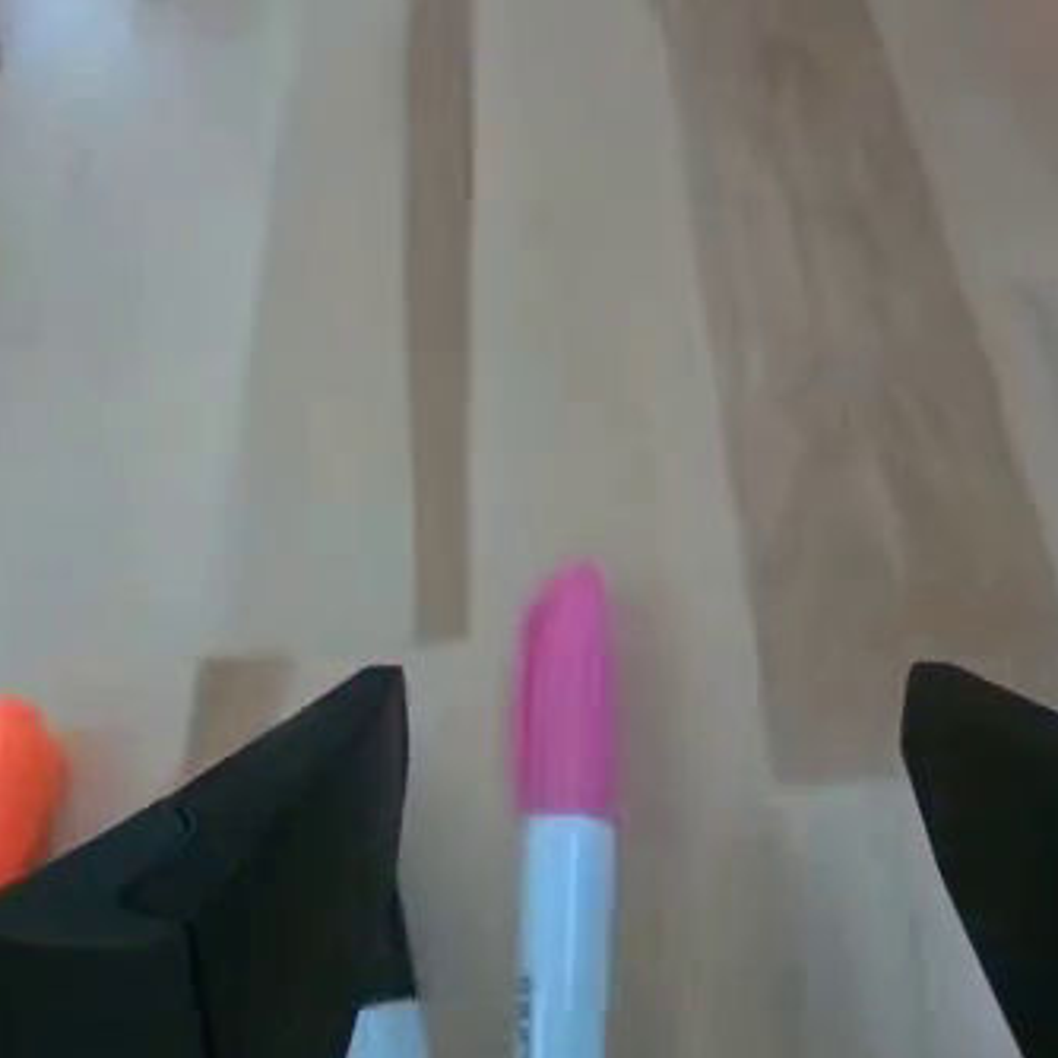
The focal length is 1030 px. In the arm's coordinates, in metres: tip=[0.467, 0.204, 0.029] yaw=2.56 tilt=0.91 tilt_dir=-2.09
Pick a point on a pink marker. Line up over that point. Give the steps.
Pink marker: pixel (562, 692)
Spot straight below the gripper: (657, 807)
Gap right in the image ≈ -0.013 m
Gap up in the image ≈ 0.014 m
Image right, in the arm's axes = (cos(yaw), sin(yaw)) = (cos(2.56), sin(2.56)) = (-0.836, 0.549)
Image up, in the arm's axes = (-sin(yaw), cos(yaw)) = (-0.549, -0.836)
Move = gap right * image right + gap up * image up = -0.013 * (-0.836, 0.549) + 0.014 * (-0.549, -0.836) = (0.003, -0.019) m
Goal = tip + move = (0.467, 0.204) + (0.003, -0.019) = (0.470, 0.185) m
Length of the move = sqrt(0.003^2 + (-0.019)^2) = 0.019 m
Lined up before moving (within 0.02 m)? 0.019 < 0.02, so yes
